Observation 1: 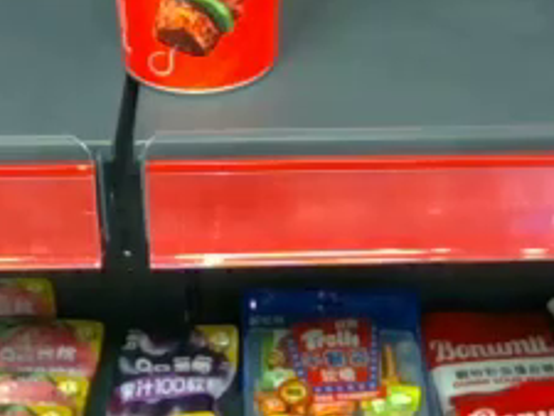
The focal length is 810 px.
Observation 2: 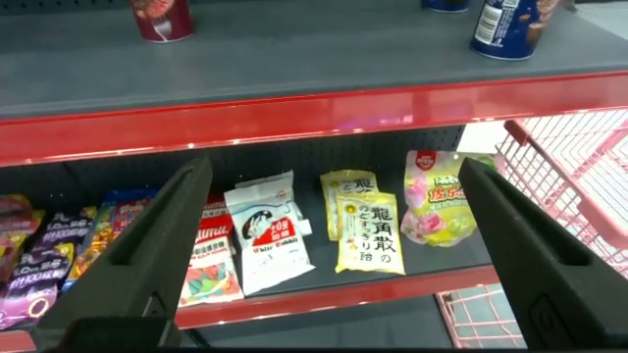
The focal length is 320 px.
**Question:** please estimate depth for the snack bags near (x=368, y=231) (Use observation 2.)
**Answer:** 0.653 m

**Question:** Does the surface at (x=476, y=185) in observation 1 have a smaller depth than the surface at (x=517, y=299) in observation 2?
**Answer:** nope

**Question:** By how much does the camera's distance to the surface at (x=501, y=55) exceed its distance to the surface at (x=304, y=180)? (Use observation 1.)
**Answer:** 0.058 m

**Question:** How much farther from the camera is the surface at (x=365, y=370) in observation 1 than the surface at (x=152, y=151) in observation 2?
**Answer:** 0.379 m

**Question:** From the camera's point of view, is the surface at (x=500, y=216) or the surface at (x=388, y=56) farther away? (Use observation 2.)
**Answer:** the surface at (x=388, y=56)

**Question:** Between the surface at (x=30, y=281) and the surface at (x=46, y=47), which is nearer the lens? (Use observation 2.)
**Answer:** the surface at (x=46, y=47)

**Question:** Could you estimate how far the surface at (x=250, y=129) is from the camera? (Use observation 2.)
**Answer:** 0.299 m

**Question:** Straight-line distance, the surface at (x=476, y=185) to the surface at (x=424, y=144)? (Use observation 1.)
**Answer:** 0.024 m

